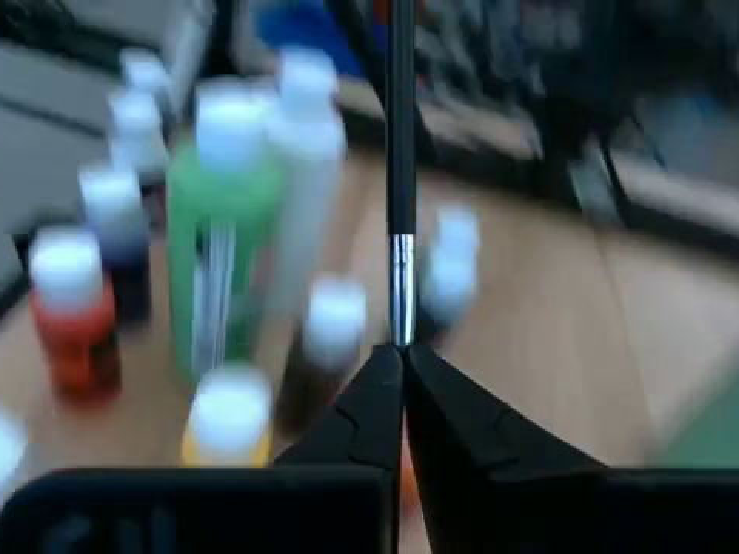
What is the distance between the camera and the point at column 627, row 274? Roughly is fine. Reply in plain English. The point at column 627, row 274 is at a depth of 0.49 meters.
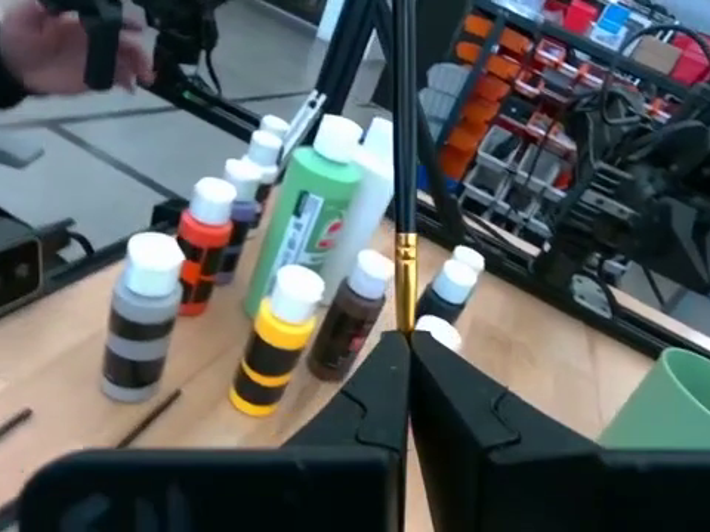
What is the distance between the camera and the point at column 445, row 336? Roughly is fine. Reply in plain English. The point at column 445, row 336 is at a depth of 0.27 meters.
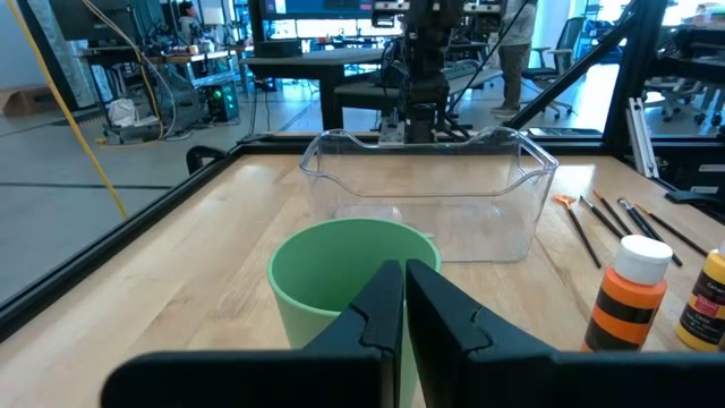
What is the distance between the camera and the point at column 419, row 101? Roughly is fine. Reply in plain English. The point at column 419, row 101 is at a depth of 0.69 meters.
